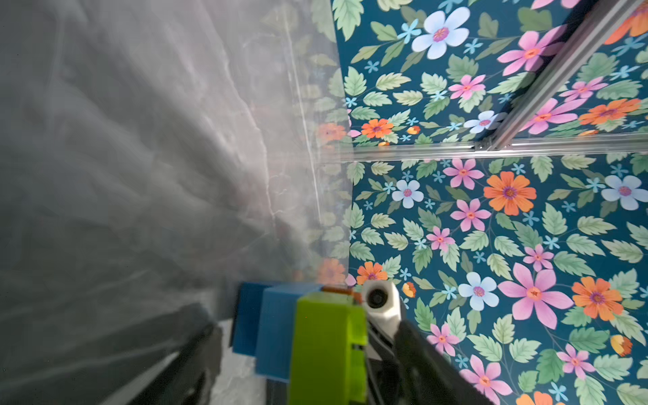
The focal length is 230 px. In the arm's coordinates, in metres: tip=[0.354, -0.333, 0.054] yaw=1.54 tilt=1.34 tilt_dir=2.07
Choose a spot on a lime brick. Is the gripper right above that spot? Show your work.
Lime brick: at (326, 347)
Where the gripper would land: (249, 323)
Offset right in the image ~ -0.024 m (as if seen from straight overhead; perspective puts the point's pixel right of the landing spot)
Offset up in the image ~ 0.008 m (as if seen from straight overhead; perspective puts the point's pixel below the landing spot)
Image right, in the arm's axes = (cos(yaw), sin(yaw)) = (cos(1.54), sin(1.54)) = (0.031, 1.000)
Image up, in the arm's axes = (-sin(yaw), cos(yaw)) = (-1.000, 0.031)
Move = offset right * image right + offset up * image up = -0.024 * (0.031, 1.000) + 0.008 * (-1.000, 0.031) = (-0.009, -0.024) m
New position = tip + move = (0.354, -0.333) + (-0.009, -0.024) = (0.345, -0.357) m
Distance to move = sqrt((-0.009)**2 + (-0.024)**2) = 0.026 m
Lined up (within 0.02 m)? 0.026 >= 0.02, so no
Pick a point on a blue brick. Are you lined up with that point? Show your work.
Blue brick: at (276, 332)
Where the gripper would land: (249, 323)
Offset right in the image ~ -0.007 m (as if seen from straight overhead; perspective puts the point's pixel right of the landing spot)
Offset up in the image ~ 0.002 m
Image right, in the arm's axes = (cos(yaw), sin(yaw)) = (cos(1.54), sin(1.54)) = (0.031, 1.000)
Image up, in the arm's axes = (-sin(yaw), cos(yaw)) = (-1.000, 0.031)
Move = offset right * image right + offset up * image up = -0.007 * (0.031, 1.000) + 0.002 * (-1.000, 0.031) = (-0.002, -0.007) m
New position = tip + move = (0.354, -0.333) + (-0.002, -0.007) = (0.352, -0.340) m
Distance to move = sqrt((-0.002)**2 + (-0.007)**2) = 0.007 m
Lined up (within 0.02 m)? 0.007 < 0.02, so yes
